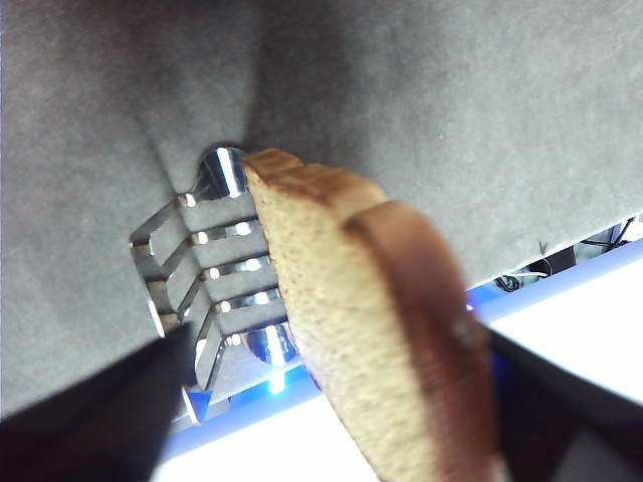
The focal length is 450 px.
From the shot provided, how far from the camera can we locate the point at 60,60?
0.19 meters

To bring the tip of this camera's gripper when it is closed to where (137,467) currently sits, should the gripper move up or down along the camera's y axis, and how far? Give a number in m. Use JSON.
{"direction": "down", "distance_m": 0.022}

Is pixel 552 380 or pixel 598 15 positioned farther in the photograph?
pixel 598 15

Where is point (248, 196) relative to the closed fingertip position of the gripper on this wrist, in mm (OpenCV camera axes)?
(-38, -49, 86)

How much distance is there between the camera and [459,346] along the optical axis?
0.10m

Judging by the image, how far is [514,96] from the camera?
23.1 cm

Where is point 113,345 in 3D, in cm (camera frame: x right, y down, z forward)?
(-10.6, 5.1, 22.6)

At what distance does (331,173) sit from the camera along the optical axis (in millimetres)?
143

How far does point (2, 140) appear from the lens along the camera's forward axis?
19.4cm

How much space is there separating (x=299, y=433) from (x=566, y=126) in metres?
0.22

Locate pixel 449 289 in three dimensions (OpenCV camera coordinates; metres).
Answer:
(0.026, 0.010, 0.098)

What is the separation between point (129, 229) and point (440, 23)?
174 mm

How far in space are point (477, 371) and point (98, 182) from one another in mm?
180

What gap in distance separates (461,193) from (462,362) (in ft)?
0.51

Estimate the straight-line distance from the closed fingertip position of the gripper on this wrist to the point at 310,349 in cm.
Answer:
7.4

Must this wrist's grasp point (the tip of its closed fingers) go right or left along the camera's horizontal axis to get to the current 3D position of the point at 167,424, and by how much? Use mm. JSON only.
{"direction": "left", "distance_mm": 40}

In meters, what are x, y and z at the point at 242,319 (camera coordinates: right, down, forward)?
(-0.045, 0.040, 0.236)

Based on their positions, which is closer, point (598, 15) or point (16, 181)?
point (16, 181)

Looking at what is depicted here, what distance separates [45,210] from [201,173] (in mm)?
70

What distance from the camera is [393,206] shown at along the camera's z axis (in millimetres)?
111

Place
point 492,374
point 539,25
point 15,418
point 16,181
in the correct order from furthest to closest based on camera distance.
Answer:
point 539,25
point 16,181
point 492,374
point 15,418

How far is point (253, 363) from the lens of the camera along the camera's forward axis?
244mm

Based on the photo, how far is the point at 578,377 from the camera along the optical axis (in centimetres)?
9.6

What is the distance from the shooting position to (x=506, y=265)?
257 mm

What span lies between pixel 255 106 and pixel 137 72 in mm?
51

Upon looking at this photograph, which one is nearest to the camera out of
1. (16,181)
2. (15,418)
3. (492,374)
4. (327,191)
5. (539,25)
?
(15,418)

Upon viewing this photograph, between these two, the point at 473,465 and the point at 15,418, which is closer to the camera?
the point at 15,418
